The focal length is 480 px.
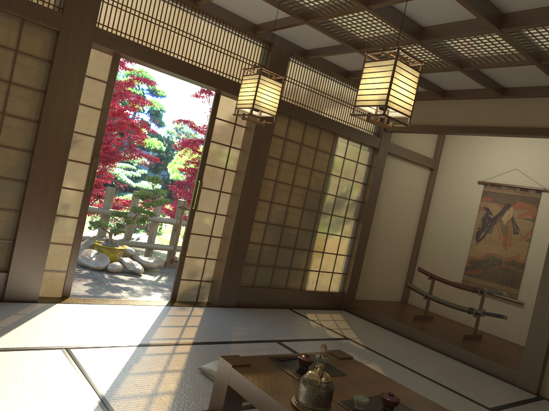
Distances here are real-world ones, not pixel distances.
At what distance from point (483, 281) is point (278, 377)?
15.7 feet

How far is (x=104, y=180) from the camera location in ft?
26.4

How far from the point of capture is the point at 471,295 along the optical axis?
21.5 feet

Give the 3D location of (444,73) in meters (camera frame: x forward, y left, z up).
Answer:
(5.15, -1.84, 1.43)

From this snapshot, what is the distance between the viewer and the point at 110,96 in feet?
14.1

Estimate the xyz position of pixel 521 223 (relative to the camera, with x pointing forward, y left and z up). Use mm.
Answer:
(6178, -3215, -240)

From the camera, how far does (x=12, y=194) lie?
12.6ft

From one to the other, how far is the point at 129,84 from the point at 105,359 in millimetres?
4636

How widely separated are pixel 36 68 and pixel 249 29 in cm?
208

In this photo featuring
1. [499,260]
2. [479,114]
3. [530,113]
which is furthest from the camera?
[499,260]

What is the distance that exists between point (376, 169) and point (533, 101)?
204cm

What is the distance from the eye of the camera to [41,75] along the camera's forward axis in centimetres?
384

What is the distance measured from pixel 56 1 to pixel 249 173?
236 centimetres

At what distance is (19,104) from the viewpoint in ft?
12.4

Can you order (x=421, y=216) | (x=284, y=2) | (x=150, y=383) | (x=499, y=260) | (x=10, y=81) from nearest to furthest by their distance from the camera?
(x=150, y=383) < (x=10, y=81) < (x=284, y=2) < (x=499, y=260) < (x=421, y=216)

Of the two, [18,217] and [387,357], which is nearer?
[18,217]

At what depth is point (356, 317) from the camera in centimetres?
610

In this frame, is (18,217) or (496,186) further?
(496,186)

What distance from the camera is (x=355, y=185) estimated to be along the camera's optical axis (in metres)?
6.33

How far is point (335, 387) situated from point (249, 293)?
2.89m

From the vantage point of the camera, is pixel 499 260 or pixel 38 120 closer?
pixel 38 120

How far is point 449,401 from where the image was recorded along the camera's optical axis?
12.4 feet

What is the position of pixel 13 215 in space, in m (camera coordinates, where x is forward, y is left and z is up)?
(3.87, 2.12, -0.09)
